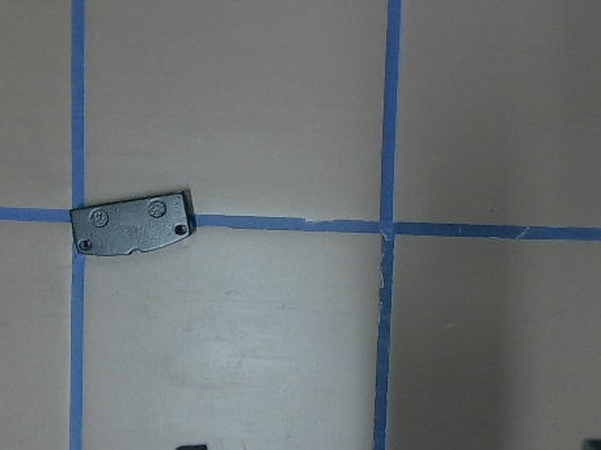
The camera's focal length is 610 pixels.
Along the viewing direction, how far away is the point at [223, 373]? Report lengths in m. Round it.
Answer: Maybe 0.48 meters.
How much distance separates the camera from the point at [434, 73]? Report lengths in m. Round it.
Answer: I'd estimate 0.45 meters.
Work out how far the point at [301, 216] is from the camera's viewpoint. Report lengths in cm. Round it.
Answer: The camera is 47 centimeters from the point at [301, 216].
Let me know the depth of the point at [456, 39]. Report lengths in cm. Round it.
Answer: About 45 centimeters from the camera.
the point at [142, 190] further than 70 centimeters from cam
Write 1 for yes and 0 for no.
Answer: 0
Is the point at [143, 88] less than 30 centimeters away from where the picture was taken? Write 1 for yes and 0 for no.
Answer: 0
